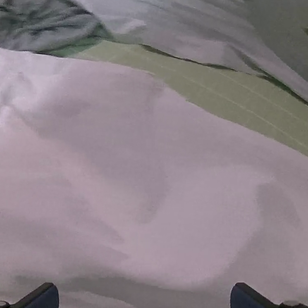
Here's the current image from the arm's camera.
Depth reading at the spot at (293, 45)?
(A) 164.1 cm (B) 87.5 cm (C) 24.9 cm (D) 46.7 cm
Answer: D
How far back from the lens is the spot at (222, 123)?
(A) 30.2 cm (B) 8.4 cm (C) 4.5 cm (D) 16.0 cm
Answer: A
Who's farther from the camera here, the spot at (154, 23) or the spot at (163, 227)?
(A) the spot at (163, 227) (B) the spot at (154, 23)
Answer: B
